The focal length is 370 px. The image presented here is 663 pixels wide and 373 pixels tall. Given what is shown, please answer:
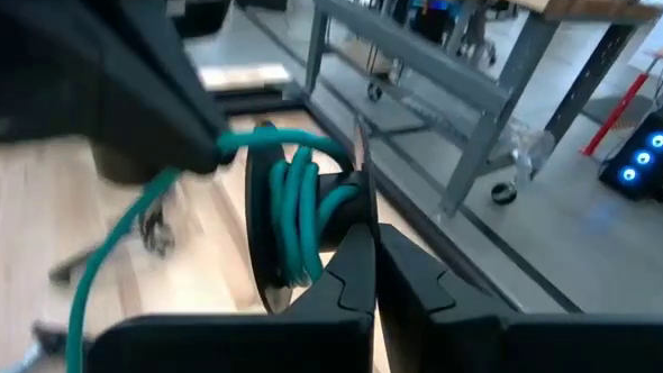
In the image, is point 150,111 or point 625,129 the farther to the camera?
point 625,129

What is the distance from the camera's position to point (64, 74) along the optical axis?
0.100 metres

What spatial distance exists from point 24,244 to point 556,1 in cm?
115.8

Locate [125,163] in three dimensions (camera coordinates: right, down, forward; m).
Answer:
(-0.225, -0.025, 0.396)

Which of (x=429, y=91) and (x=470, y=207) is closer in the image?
(x=429, y=91)

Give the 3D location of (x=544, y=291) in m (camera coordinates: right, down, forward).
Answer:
(0.854, 0.421, 1.434)

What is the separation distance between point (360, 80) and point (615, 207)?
1811 millimetres

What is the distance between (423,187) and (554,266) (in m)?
0.674

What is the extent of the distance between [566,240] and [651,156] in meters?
0.935

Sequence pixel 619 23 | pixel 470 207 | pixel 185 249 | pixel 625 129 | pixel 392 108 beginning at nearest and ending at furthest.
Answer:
pixel 185 249 < pixel 619 23 < pixel 470 207 < pixel 392 108 < pixel 625 129

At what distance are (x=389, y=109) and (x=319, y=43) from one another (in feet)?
2.363

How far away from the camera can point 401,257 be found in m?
0.080

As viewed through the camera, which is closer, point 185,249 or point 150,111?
point 150,111

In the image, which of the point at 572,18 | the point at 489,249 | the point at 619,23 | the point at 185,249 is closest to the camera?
the point at 185,249

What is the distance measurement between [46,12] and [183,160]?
5.0 centimetres

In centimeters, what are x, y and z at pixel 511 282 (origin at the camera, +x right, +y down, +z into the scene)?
(72.0, 38.3, 143.1)

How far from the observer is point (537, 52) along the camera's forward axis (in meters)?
1.019

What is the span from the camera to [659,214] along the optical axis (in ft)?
6.821

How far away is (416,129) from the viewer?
2.268m

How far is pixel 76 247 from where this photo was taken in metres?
0.348

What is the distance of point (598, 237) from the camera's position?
1796 millimetres

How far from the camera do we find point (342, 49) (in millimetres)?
1867

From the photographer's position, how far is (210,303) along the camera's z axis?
0.327 metres
